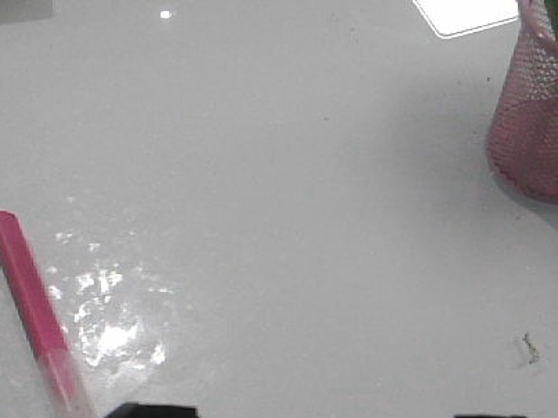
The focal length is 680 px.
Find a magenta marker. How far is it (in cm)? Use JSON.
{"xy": [54, 360], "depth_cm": 32.4}
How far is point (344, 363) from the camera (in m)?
0.336
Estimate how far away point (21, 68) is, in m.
0.439
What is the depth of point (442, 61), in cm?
44.8
